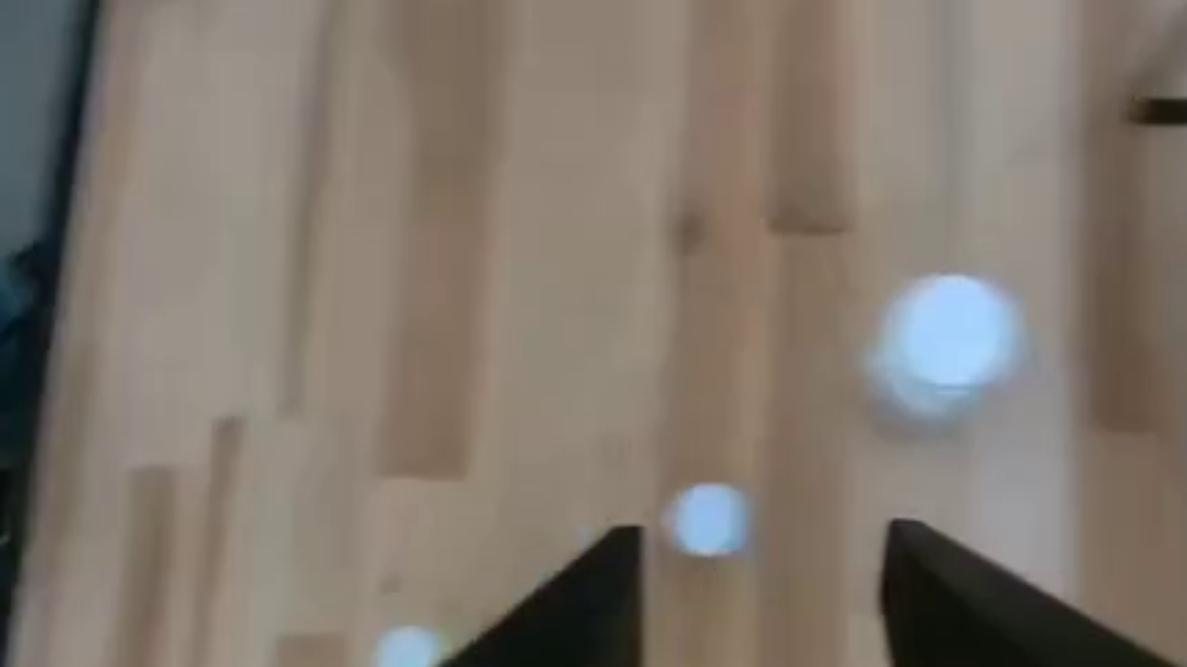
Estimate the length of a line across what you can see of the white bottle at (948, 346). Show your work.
True size ≈ 5.4 cm
Edge pixels: (926, 419), (970, 277)
Size in pixels = √((970 − 926)² + (419 − 277)²) = 149 px
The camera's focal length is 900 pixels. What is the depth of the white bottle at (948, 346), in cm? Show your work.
Distance = focal length × true size ÷ size in pixels = 900 × 5.4 ÷ 149 = 32.6 cm
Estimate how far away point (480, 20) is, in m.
0.450
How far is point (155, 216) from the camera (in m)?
0.463
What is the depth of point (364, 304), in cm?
43.5
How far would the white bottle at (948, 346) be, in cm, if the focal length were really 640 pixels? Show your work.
Distance = focal length × true size ÷ size in pixels = 640 × 5.4 ÷ 149 = 23.2 cm
